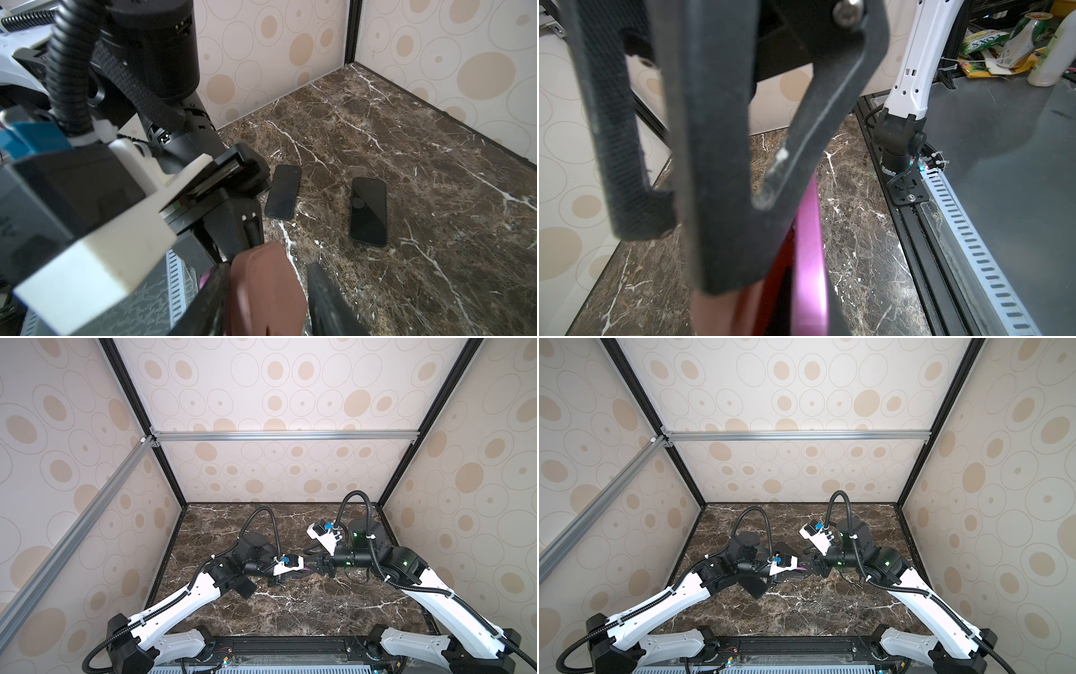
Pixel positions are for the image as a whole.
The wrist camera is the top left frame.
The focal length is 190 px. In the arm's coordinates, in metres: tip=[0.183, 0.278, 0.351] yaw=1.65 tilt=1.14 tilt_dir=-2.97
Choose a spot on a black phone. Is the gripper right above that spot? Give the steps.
Black phone: pixel (283, 192)
Spot straight below the gripper: (304, 308)
Error right in the picture ≈ -0.024 m
Error up in the picture ≈ 0.236 m
Picture right, in the arm's axes = (cos(yaw), sin(yaw)) = (cos(1.65), sin(1.65)) = (-0.079, 0.997)
Picture up, in the arm's axes = (-sin(yaw), cos(yaw)) = (-0.997, -0.079)
Move = error right × picture right + error up × picture up = -0.024 × (-0.079, 0.997) + 0.236 × (-0.997, -0.079) = (-0.233, -0.043) m
Target = tip + move = (0.183, 0.278) + (-0.233, -0.043) = (-0.050, 0.235) m
Length of the move = √((-0.233)² + (-0.043)²) = 0.237 m
Lined up (within 0.02 m)? 0.237 ≥ 0.02, so no
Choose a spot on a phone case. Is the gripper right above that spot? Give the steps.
Phone case: pixel (262, 285)
Spot straight below the gripper: (304, 308)
Error right in the picture ≈ -0.003 m
Error up in the picture ≈ -0.004 m
Picture right, in the arm's axes = (cos(yaw), sin(yaw)) = (cos(1.65), sin(1.65)) = (-0.079, 0.997)
Picture up, in the arm's axes = (-sin(yaw), cos(yaw)) = (-0.997, -0.079)
Move = error right × picture right + error up × picture up = -0.003 × (-0.079, 0.997) + (-0.004) × (-0.997, -0.079) = (0.004, -0.003) m
Target = tip + move = (0.183, 0.278) + (0.004, -0.003) = (0.187, 0.275) m
Length of the move = √(0.004² + (-0.003)²) = 0.005 m
Lined up (within 0.02 m)? 0.005 < 0.02, so yes
